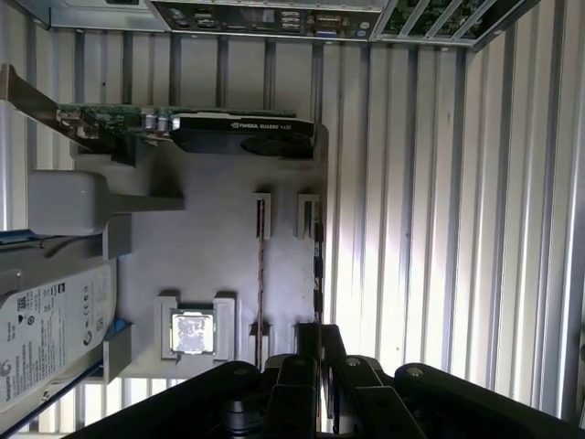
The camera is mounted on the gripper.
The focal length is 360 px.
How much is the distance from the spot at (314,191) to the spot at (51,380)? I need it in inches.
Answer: ~8.7 inches.
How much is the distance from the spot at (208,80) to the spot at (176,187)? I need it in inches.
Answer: ~3.6 inches.
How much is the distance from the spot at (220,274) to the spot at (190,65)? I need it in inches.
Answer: ~6.8 inches.
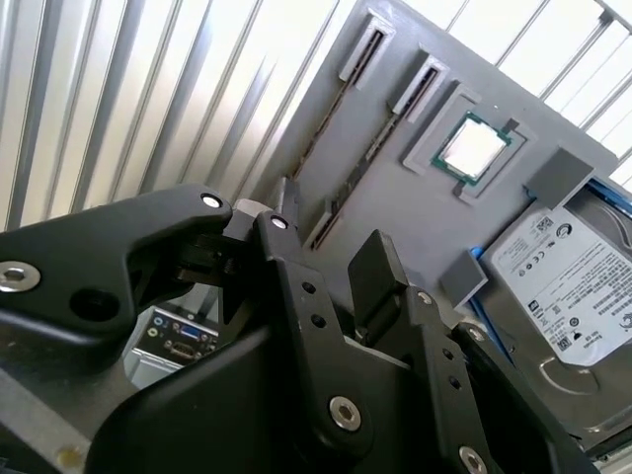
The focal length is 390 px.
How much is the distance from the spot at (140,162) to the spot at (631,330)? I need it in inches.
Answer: ~11.8 inches.
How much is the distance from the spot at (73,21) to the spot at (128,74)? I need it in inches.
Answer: ~1.5 inches.
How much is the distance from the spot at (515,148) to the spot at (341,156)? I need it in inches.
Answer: ~4.4 inches.
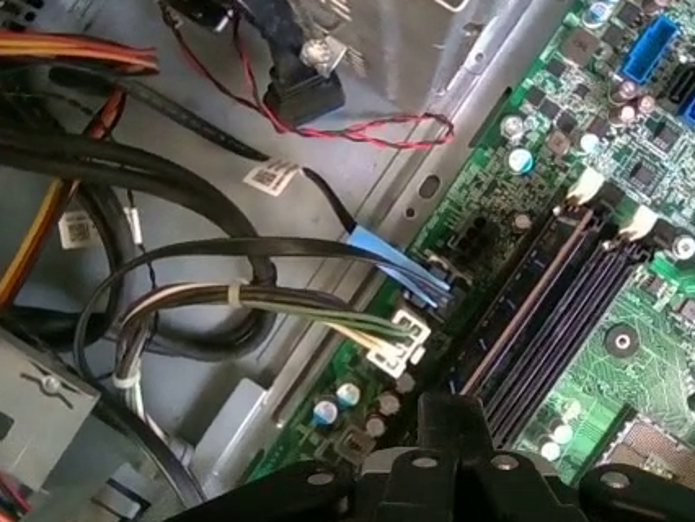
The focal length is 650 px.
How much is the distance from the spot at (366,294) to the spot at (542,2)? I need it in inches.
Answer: ~4.8 inches.
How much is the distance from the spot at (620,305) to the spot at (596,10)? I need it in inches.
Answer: ~4.0 inches.
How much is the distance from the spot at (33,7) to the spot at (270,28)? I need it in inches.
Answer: ~4.9 inches.
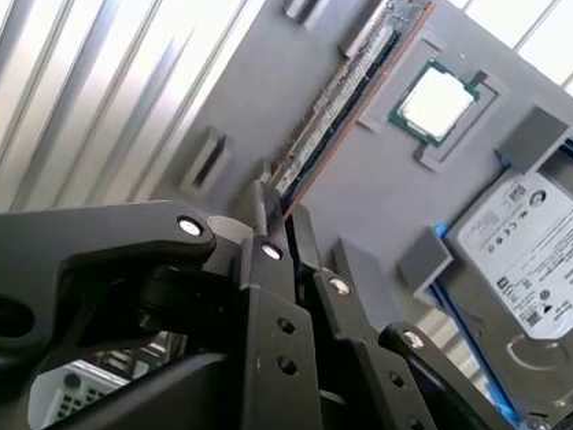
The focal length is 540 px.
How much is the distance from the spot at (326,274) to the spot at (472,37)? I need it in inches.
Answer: ~8.9 inches.
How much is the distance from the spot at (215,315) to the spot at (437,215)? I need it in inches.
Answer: ~10.5 inches.
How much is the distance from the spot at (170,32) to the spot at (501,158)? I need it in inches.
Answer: ~8.1 inches.
